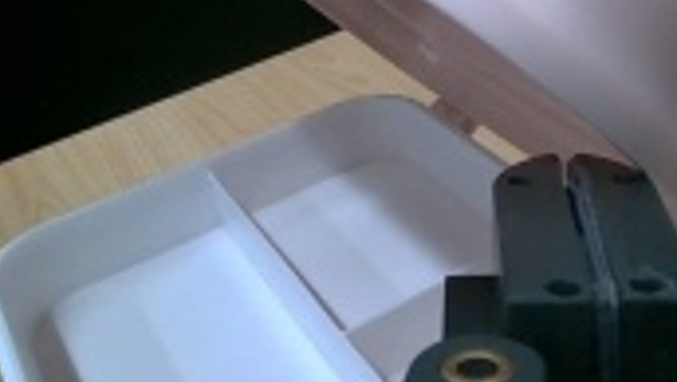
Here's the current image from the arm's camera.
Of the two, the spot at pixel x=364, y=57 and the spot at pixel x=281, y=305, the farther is the spot at pixel x=364, y=57.
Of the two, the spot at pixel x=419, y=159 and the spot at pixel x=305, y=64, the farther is the spot at pixel x=305, y=64.
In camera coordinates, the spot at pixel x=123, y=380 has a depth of 273 millimetres.
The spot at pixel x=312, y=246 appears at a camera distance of 305 millimetres.
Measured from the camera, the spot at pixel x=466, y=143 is 297 millimetres away.
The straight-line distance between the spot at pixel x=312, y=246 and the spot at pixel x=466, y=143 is 64 millimetres.
